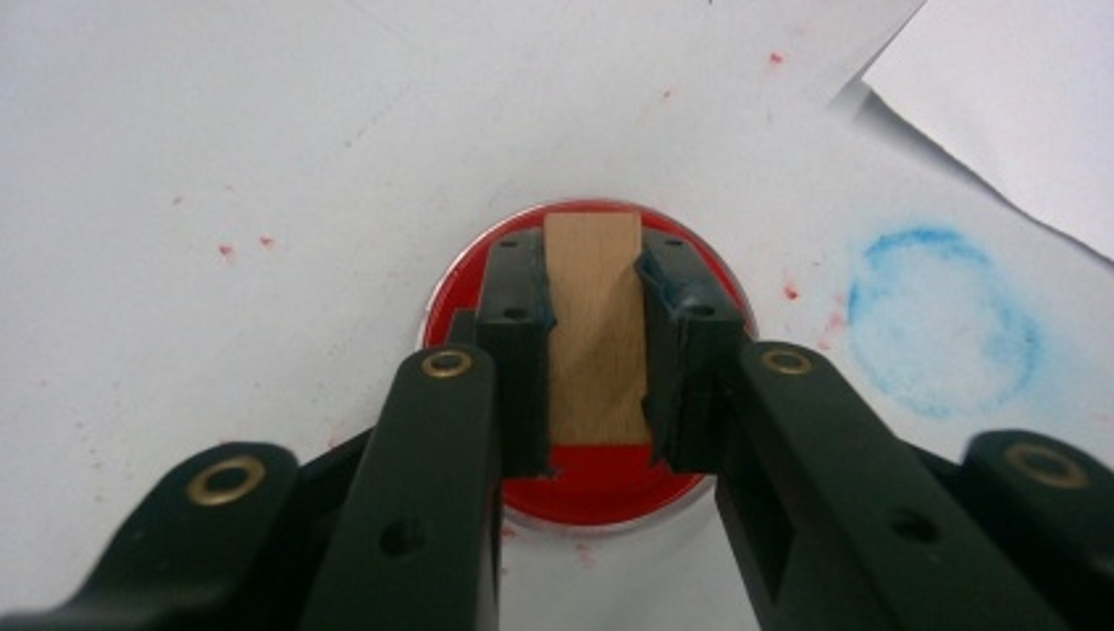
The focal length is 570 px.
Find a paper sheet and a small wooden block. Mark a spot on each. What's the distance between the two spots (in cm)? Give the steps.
Paper sheet: at (991, 74), depth ~ 15.9 cm
Small wooden block: at (592, 240), depth ~ 9.8 cm
Offset in the image plane ~ 12.8 cm
Depth offset = 15.9 - 9.8 = 6.1 cm
Distance = sqrt(offset in the image plane**2 + depth offset**2) = sqrt(12.8**2 + 6.1**2) = 14.2 cm
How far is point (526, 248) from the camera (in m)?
0.10
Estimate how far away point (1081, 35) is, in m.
0.16
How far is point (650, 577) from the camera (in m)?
0.13
